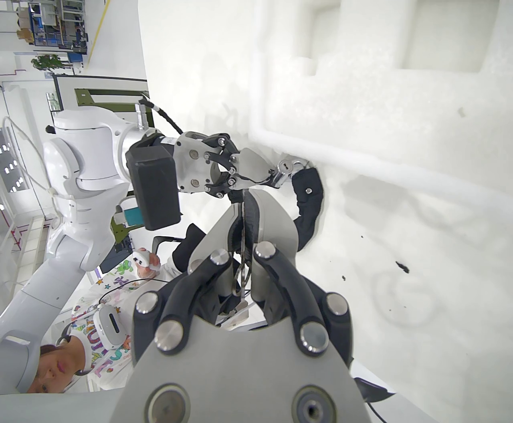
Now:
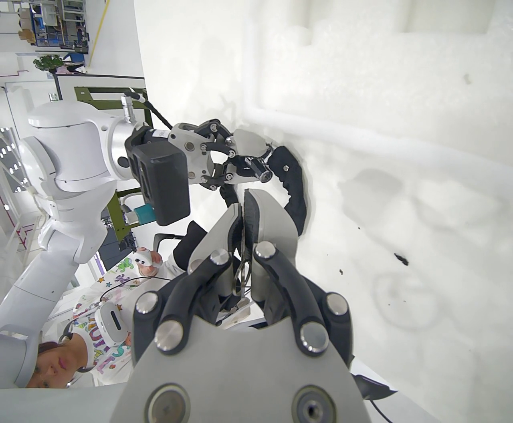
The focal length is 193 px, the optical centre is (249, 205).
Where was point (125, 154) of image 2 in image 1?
hidden
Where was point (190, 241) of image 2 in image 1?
[190, 244]
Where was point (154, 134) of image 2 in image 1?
[162, 141]
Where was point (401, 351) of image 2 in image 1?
[401, 355]
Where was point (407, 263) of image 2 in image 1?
[407, 271]
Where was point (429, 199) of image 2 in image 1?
[430, 211]
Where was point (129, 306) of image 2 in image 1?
[128, 308]
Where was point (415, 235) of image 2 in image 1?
[415, 244]
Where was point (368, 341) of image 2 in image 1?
[369, 345]
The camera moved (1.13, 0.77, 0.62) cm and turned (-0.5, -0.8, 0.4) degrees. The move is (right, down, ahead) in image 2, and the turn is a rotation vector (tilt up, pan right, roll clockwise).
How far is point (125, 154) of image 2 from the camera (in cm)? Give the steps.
Same point in image 1: hidden, so can't triangulate
Estimated depth ≈ 21.2 cm
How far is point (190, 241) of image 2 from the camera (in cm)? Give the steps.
Same point in image 1: (190, 244)
Lens distortion: small
Without the rotation = (190, 244) rotated by (0.5, 0.8, -0.4) degrees = (193, 242)
Shift in x = 193 - 190 = 3 px, too small to triangulate
Estimated depth ≈ 85.3 cm
